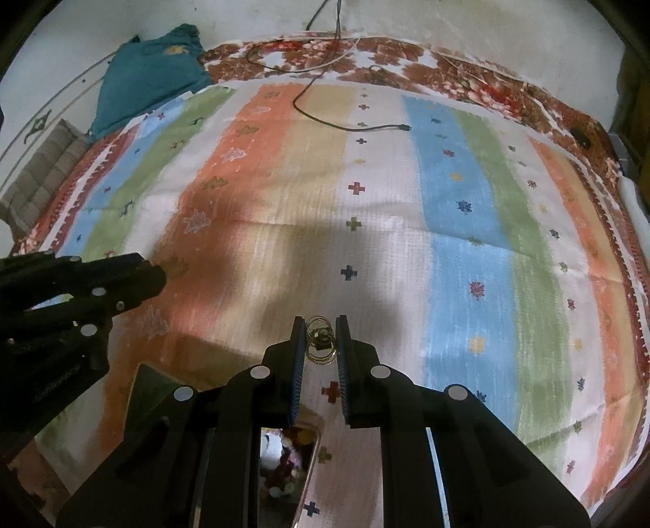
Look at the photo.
From where this photo was taken, how far away is pixel (x=518, y=138)?
=> 15.5 in
From where this photo was taken, how far away is pixel (x=248, y=83)?
=> 18.3 in
From where this photo was taken, how far away is pixel (x=163, y=388)?
=> 5.1 in
From where this photo was taken, how far away is pixel (x=191, y=135)?
=> 14.5 in
From where this photo was taken, how far away is pixel (x=194, y=299)?
=> 8.9 in
From where this photo was taken, how far away is pixel (x=311, y=435)?
=> 6.5 in
What's the depth of pixel (x=331, y=137) in this frame?
=> 13.6 in
